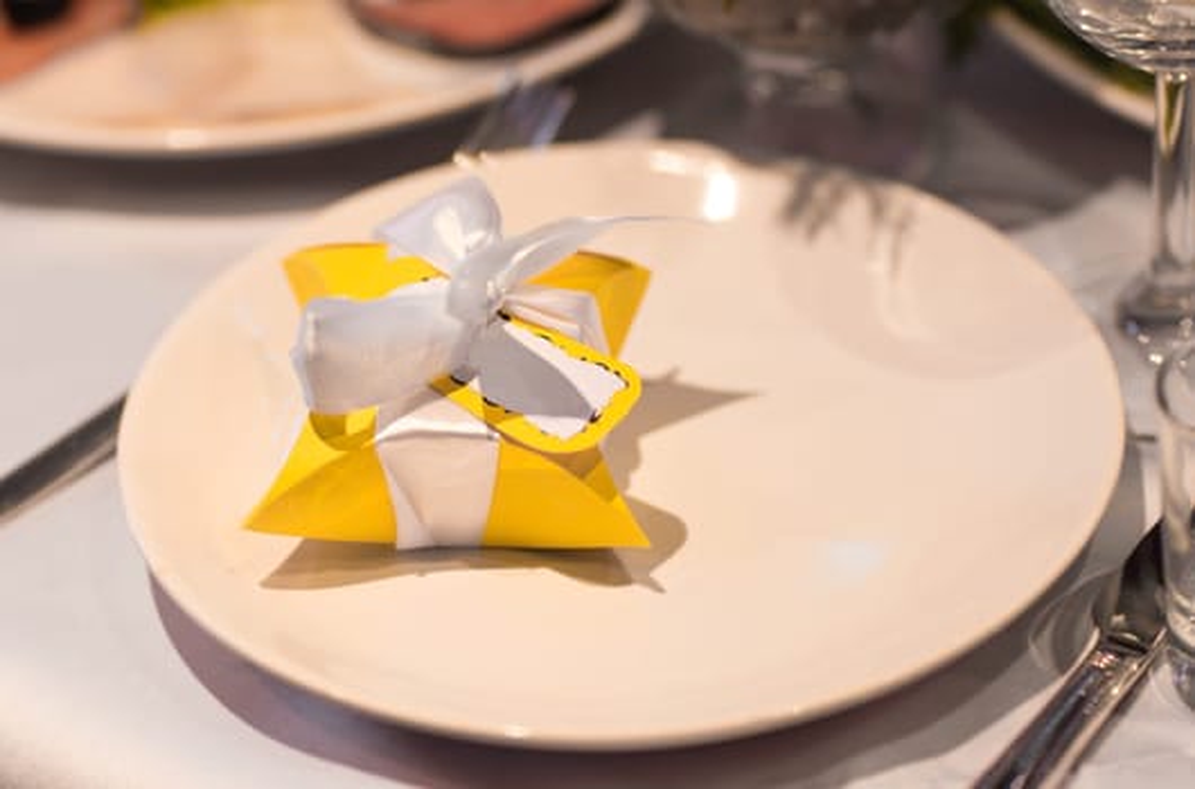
In the real world, the longest dimension of the white plate at pixel column 742, row 467 is about 26.0 centimeters.
From where the picture was taken, the white ribbon at pixel column 463, row 350 is about 65.4 centimeters away.
Side to side, the width of the folded yellow paper is about 10.2 centimeters.
